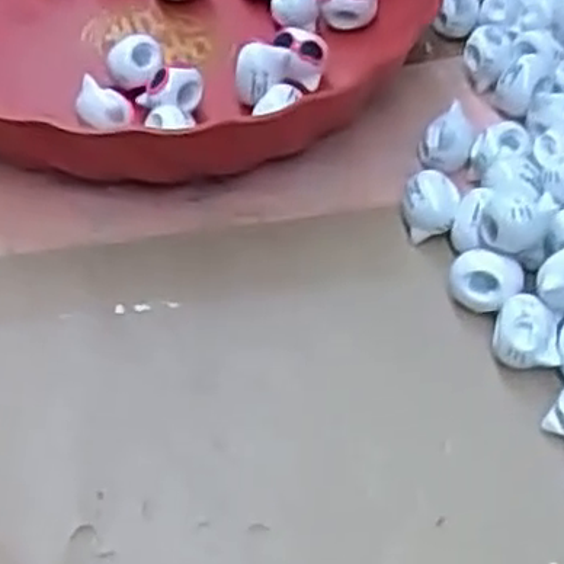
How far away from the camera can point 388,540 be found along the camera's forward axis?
0.901 feet

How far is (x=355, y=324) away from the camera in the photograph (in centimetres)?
33.6

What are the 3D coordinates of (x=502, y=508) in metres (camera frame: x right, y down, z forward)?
(0.070, 0.072, 0.287)

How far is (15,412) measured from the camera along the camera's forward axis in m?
0.302

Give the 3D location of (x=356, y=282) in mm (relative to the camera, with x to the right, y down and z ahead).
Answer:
(28, 1, 351)

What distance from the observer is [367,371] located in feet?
1.049

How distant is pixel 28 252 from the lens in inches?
13.91

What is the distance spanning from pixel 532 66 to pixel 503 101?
0.018 metres

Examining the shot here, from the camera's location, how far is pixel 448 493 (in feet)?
0.945

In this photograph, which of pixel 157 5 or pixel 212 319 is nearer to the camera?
pixel 212 319

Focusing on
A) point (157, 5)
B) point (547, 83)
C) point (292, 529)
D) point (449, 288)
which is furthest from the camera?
point (157, 5)

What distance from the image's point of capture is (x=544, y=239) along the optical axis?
328 mm

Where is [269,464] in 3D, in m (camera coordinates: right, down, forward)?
(-0.004, 0.059, 0.292)

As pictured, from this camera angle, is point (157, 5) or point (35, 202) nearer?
point (35, 202)

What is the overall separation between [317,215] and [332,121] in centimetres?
3.7

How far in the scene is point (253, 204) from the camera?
37.4 centimetres

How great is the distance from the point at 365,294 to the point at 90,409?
0.364ft

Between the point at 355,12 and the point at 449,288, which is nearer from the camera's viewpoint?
the point at 449,288

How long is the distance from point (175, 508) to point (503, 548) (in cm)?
10.2

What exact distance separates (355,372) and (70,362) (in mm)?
100

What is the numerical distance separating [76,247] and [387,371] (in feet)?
0.422

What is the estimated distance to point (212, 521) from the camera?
10.99 inches

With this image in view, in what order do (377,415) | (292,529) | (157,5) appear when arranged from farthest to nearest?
(157,5)
(377,415)
(292,529)
